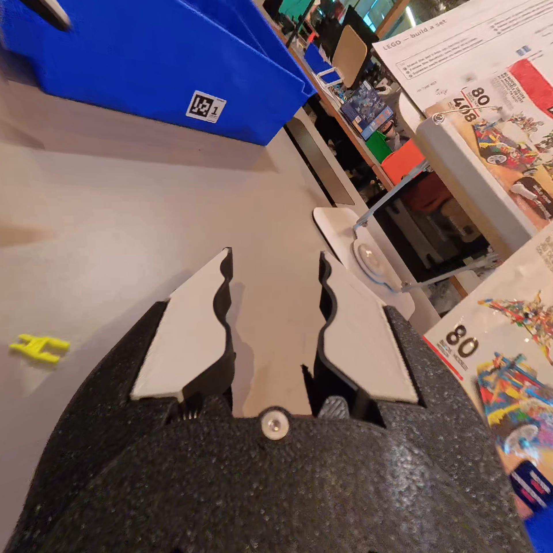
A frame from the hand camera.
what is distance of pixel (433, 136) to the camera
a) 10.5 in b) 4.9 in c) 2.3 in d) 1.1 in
a) 10.5 in
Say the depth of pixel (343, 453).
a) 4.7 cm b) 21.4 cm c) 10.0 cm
a) 4.7 cm
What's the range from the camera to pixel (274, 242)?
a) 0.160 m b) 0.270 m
b) 0.270 m
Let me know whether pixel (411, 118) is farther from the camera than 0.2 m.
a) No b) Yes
b) Yes
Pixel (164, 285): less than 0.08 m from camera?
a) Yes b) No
b) No
